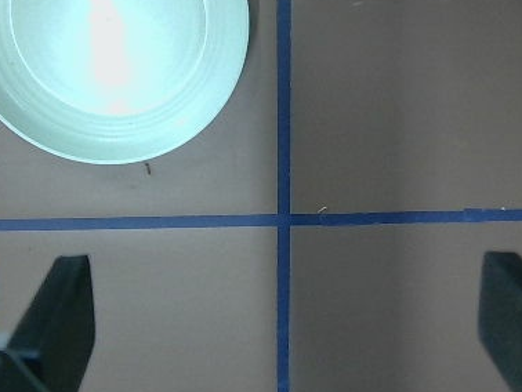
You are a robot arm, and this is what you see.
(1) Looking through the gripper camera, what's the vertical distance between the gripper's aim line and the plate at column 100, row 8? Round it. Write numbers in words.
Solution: Up: two inches.
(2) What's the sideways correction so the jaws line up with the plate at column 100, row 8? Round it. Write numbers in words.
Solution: Left: four inches.
